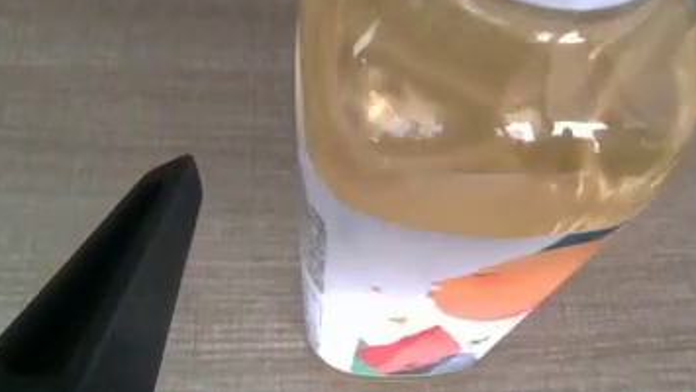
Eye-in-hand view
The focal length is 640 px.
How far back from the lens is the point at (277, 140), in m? About 0.247 m.
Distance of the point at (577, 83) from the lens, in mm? About 78 mm.
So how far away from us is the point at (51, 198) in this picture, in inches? About 9.0 in.
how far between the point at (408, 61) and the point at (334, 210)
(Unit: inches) About 1.1 in.
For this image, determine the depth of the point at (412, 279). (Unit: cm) About 10.9 cm.
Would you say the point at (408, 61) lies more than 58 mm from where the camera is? Yes.
